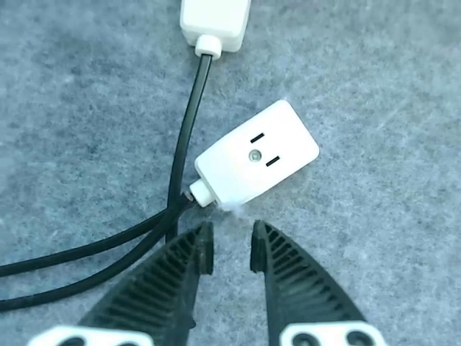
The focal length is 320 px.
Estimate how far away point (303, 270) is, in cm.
9.8
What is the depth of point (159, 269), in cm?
9.8
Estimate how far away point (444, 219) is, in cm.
15.3
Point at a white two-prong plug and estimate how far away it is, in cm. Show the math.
Pixel: (272, 145)
Opposite edges: (194, 196), (303, 125)
Size in pixels = √((303 - 194)² + (196 - 125)²) = 130 px
Real size ≈ 5.5 cm
Distance from the camera = focal length × real size / size in pixels = 320 × 5.5 / 130 = 13.5 cm
